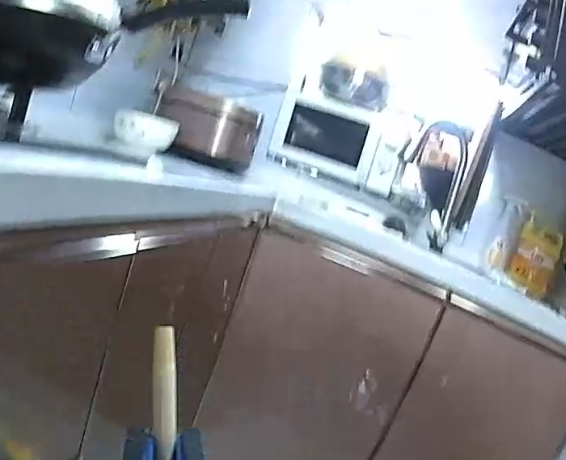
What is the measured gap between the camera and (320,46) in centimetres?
163.0

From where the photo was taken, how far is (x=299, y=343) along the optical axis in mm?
1119

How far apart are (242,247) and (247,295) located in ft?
0.52

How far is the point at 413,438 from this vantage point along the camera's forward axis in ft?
3.52

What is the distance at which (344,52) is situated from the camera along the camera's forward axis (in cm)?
160.3

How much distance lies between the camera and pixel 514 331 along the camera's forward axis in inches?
40.18

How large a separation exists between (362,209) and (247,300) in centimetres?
62.3

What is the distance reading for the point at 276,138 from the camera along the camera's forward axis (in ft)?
5.45

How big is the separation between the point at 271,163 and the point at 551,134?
93.0cm

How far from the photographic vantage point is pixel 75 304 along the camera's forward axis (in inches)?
17.51

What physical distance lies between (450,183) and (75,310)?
1.32m

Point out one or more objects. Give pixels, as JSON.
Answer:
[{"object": "single wooden chopstick", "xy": [165, 399]}]

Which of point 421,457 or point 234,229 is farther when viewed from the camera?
point 421,457

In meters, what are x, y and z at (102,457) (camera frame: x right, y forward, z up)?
(-0.264, 0.652, -0.341)

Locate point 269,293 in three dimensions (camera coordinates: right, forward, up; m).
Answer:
(-0.030, 1.129, -0.145)

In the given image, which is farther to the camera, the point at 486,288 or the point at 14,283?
the point at 486,288

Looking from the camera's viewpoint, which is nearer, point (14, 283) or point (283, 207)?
point (14, 283)

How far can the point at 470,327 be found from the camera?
3.419ft
